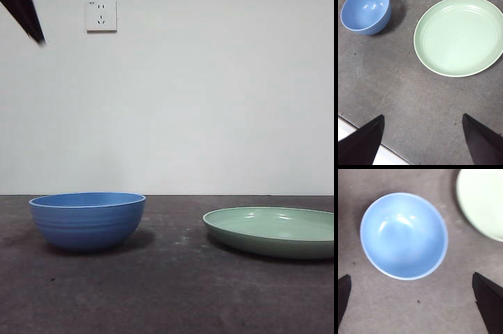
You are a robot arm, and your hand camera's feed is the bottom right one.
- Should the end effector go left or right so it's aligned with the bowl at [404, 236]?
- Left
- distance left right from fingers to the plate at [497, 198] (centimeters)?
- 19.2 cm right
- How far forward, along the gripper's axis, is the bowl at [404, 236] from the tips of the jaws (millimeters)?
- 211 mm
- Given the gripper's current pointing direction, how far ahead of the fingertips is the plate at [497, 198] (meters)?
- 0.332 m
